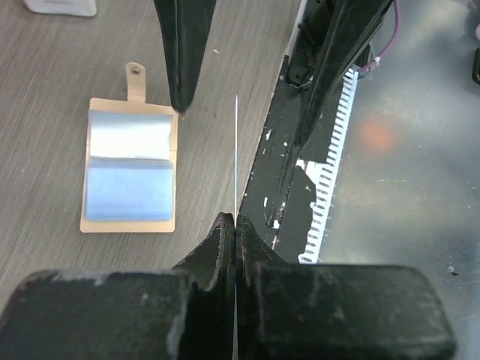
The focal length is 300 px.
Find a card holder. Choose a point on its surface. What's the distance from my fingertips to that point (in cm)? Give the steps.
Where the fingertips would meet: at (234, 217), depth ~ 14.9 cm
Card holder: at (130, 154), depth ~ 35.0 cm
Ahead = object depth - fingertip depth = 35.0 - 14.9 = 20.1 cm
Right of the fingertips ~ -12.8 cm
Down from the fingertips ~ -5.1 cm
Straight-line distance = sqrt(ahead**2 + right**2 + down**2) = sqrt(20.1**2 + (-12.8)**2 + (-5.1)**2) = 24.4 cm
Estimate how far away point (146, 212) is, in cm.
34.8
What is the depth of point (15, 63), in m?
0.332
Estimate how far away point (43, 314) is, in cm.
3.0
